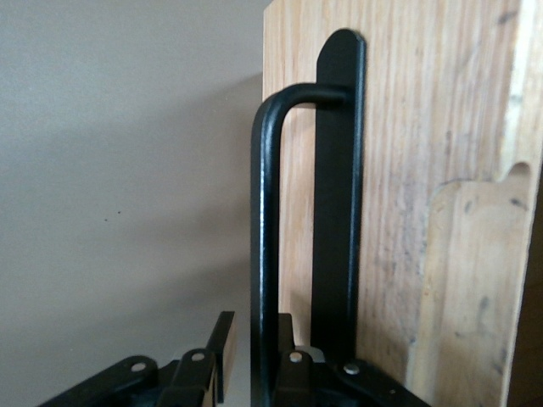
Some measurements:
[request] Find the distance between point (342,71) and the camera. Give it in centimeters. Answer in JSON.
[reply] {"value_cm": 12.9}
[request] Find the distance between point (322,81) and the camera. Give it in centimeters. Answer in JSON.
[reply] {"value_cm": 14.1}
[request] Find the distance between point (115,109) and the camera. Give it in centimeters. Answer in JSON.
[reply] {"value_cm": 30.4}
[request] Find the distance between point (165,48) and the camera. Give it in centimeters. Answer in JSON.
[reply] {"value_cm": 31.2}
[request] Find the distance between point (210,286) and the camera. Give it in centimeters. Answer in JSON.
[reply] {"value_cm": 36.6}
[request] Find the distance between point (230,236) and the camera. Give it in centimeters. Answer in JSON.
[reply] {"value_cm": 36.5}
